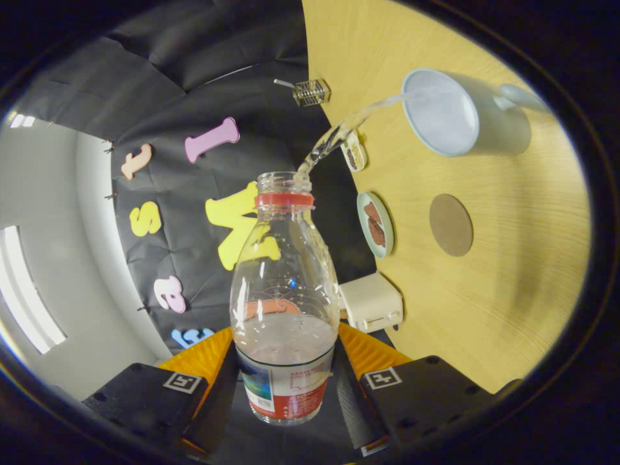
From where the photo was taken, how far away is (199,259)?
0.899 metres

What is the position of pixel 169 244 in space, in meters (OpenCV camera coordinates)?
(-0.710, 0.064, 0.907)

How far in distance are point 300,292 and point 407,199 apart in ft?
1.178

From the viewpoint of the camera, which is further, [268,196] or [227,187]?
[227,187]

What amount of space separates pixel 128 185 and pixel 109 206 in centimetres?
27.8

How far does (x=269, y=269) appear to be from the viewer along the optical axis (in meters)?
0.091

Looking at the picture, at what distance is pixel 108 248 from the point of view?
0.949 meters

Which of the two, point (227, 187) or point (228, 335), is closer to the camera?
point (228, 335)

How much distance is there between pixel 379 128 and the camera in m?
0.359

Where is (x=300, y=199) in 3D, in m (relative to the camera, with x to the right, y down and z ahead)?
(-0.004, -0.018, 0.097)

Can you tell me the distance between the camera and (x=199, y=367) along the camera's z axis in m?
0.072

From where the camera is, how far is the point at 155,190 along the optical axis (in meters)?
0.884

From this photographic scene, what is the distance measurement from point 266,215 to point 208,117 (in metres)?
1.052

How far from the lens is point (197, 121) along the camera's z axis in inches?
31.74

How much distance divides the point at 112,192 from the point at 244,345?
153.6 cm

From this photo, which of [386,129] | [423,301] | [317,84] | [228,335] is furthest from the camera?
[317,84]

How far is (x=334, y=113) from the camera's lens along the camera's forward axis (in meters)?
0.606
